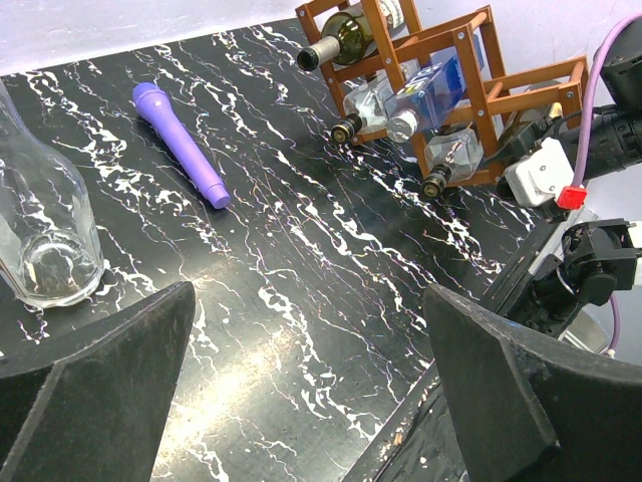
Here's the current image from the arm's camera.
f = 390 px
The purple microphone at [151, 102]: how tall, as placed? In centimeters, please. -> 4.5
